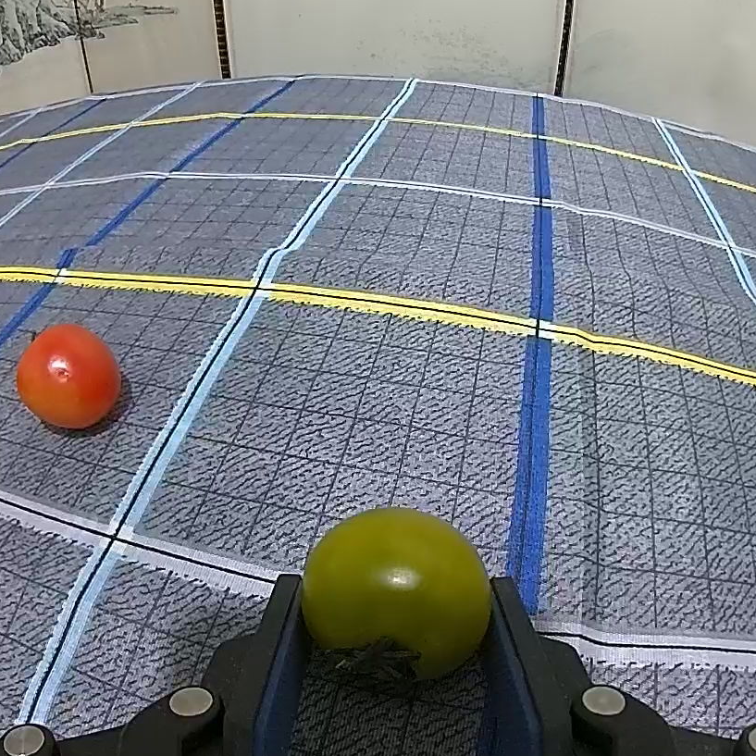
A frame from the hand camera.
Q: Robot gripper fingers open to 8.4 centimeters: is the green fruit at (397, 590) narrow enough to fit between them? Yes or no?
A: yes
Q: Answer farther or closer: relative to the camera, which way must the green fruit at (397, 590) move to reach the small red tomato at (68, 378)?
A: farther
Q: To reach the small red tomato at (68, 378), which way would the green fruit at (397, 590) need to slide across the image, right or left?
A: left
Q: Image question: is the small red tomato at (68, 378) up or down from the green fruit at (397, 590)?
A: up
